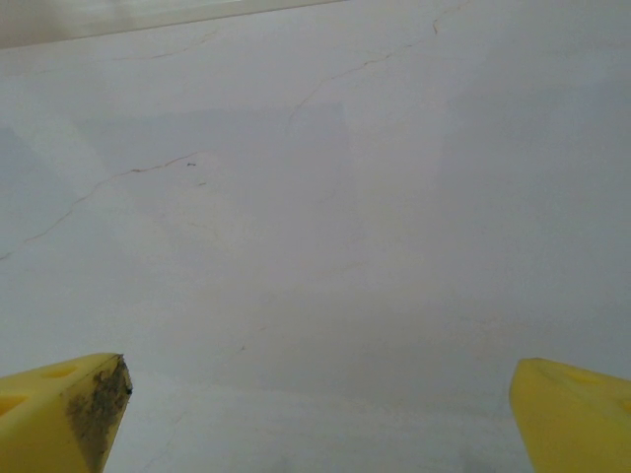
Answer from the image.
true distance the spot at pixel (x=360, y=289) to the spot at pixel (x=614, y=295):
10 cm
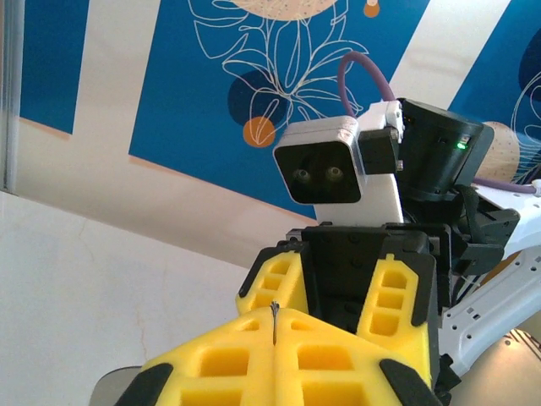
true distance the spot at pixel (x=515, y=74) to the spot at pixel (x=347, y=318):
63 cm
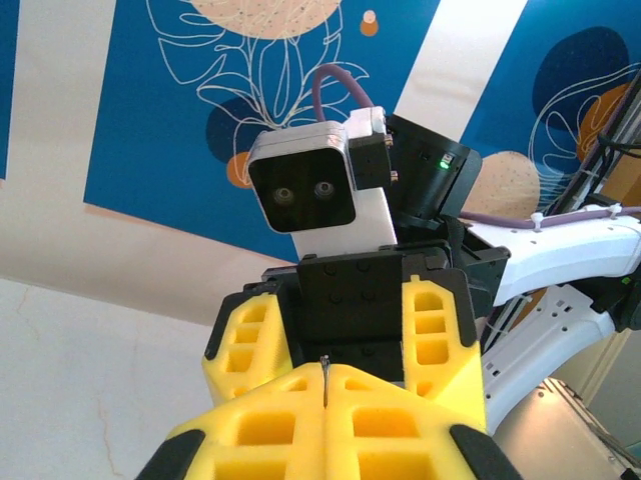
true distance the spot at pixel (x=180, y=246) to the spot at pixel (x=447, y=214):
51 cm
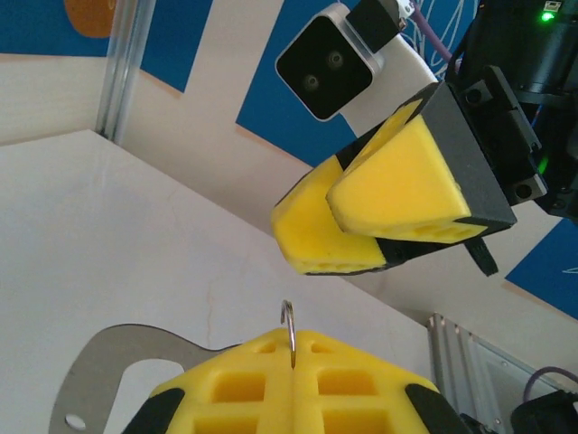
true distance the spot at pixel (x=452, y=81) to the spot at pixel (x=350, y=363):
20 cm
